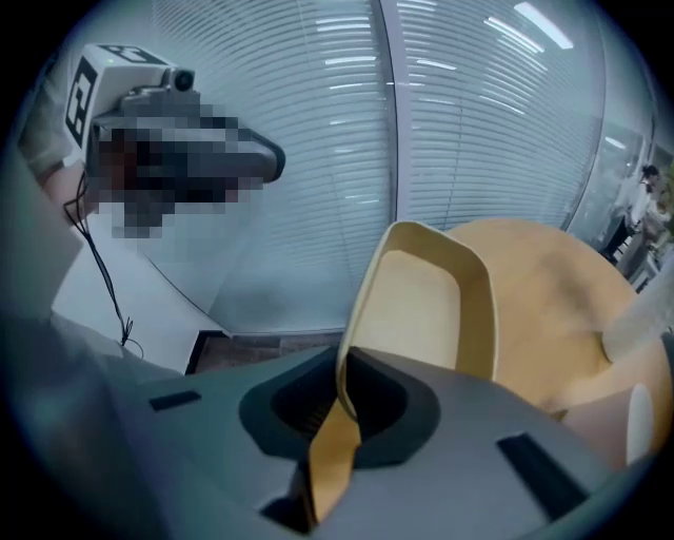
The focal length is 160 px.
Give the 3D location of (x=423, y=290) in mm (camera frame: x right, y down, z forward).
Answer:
(88, 23, 156)

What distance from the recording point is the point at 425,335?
0.14 m

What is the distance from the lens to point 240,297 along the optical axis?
2.412 ft

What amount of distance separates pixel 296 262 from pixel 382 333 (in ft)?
1.63

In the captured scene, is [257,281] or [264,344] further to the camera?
[264,344]

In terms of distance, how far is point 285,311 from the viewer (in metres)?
0.82

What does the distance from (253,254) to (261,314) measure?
0.46 meters

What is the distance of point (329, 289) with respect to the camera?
70.4 centimetres

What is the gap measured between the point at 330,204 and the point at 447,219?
384 millimetres

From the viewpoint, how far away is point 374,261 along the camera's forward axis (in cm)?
12.7

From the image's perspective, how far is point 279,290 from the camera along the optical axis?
697 millimetres

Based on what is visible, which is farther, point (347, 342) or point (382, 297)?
point (382, 297)

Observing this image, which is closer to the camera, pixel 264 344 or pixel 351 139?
pixel 351 139

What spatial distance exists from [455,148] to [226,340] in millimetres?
1914

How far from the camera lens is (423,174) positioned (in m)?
0.36

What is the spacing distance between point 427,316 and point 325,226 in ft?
1.33

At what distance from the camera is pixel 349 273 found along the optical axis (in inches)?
25.06

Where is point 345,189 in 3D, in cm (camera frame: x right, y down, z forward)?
(1.5, -21.5, 40.4)

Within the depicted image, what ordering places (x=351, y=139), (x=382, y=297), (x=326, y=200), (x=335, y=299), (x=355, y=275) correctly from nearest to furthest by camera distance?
(x=382, y=297) → (x=351, y=139) → (x=326, y=200) → (x=355, y=275) → (x=335, y=299)

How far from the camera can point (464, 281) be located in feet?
0.53

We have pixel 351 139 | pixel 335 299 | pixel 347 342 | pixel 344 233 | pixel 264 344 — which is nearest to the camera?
pixel 347 342

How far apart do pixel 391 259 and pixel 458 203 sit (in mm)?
457

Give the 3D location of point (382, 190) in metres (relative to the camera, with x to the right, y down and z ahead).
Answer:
(0.117, -0.217, 0.408)
